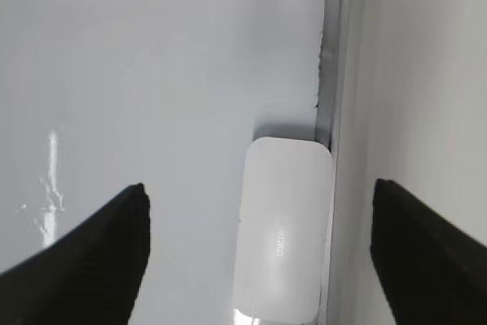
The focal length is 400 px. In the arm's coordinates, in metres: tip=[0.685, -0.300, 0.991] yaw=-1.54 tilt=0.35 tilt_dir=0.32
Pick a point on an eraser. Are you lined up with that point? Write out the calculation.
Eraser: pixel (281, 229)
Spot straight below the gripper: (278, 138)
Error right in the image ≈ 0.002 m
Error up in the image ≈ -0.071 m
Image right, in the arm's axes = (cos(yaw), sin(yaw)) = (cos(-1.54), sin(-1.54)) = (0.031, -1.000)
Image up, in the arm's axes = (-sin(yaw), cos(yaw)) = (1.000, 0.031)
Move = error right × image right + error up × image up = 0.002 × (0.031, -1.000) + (-0.071) × (1.000, 0.031) = (-0.071, -0.004) m
Target = tip + move = (0.685, -0.300) + (-0.071, -0.004) = (0.614, -0.304) m
Distance to move = √((-0.071)² + (-0.004)²) = 0.071 m
Lined up (within 0.02 m)? 0.071 ≥ 0.02, so no
